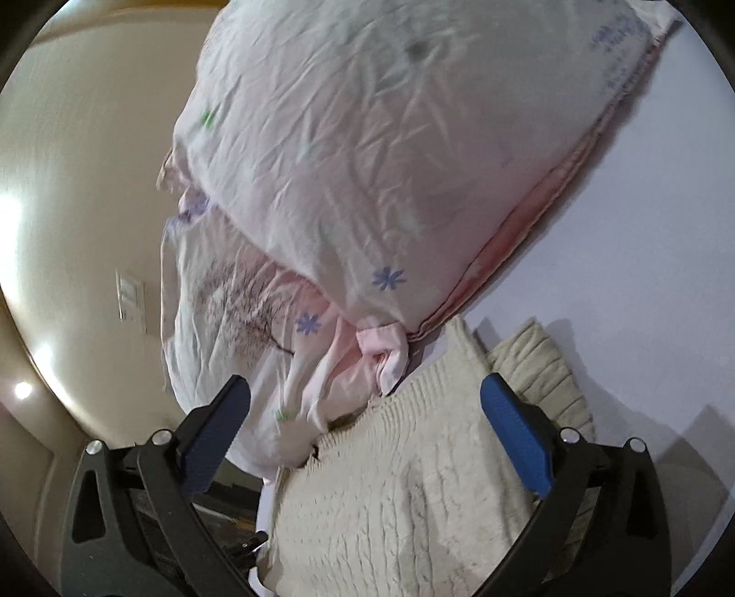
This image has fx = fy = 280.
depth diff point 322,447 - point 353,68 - 0.221 metres
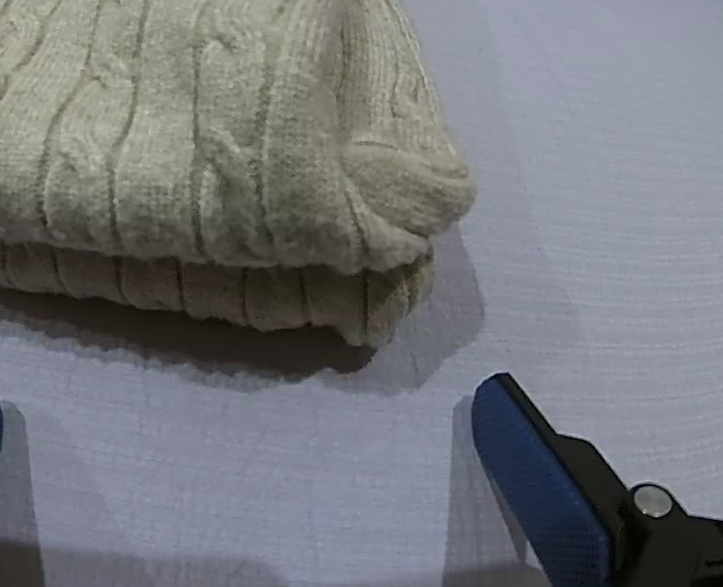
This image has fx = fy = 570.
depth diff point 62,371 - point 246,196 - 0.024 metres
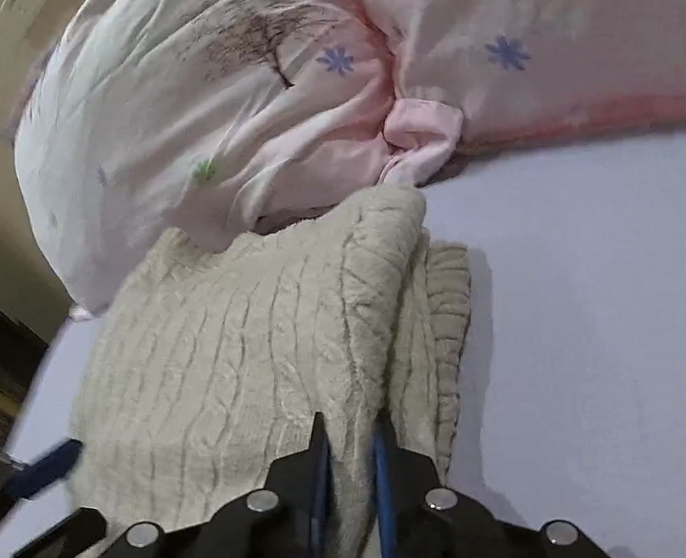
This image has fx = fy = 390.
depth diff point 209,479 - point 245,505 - 0.048 metres
